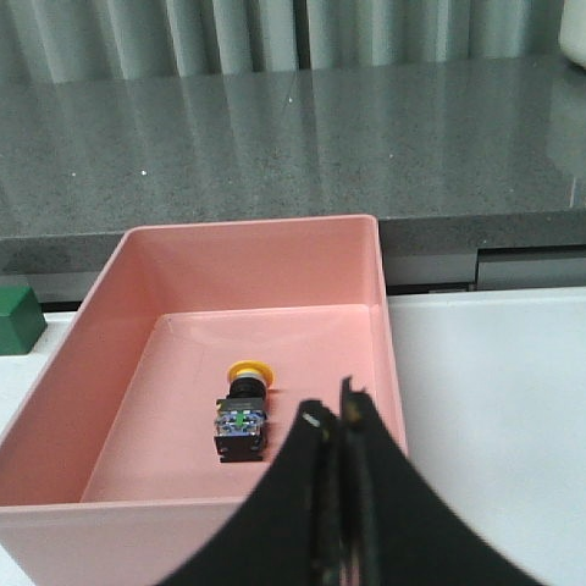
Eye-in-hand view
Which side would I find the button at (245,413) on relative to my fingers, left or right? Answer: Looks like left.
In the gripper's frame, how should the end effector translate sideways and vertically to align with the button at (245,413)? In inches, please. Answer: The gripper should go 2.6 inches to the left and 7.3 inches down.
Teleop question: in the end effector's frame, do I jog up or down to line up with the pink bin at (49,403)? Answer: You'd move down.
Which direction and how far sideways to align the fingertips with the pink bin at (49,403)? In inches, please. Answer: 7.5 inches to the left, approximately.
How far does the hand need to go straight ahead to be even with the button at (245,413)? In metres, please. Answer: 0.296 metres along the approach axis.
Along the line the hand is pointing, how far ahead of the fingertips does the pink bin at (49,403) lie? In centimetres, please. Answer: Approximately 25.3 centimetres.
